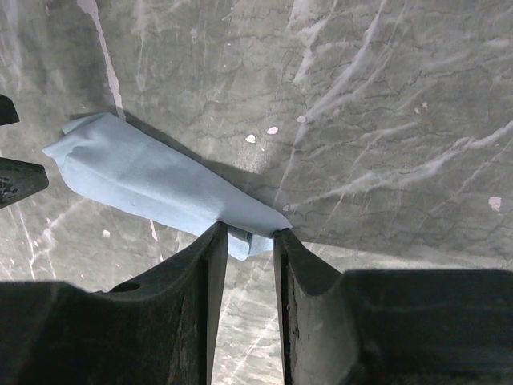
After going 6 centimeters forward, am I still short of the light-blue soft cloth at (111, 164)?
No.

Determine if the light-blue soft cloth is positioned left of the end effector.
Yes.

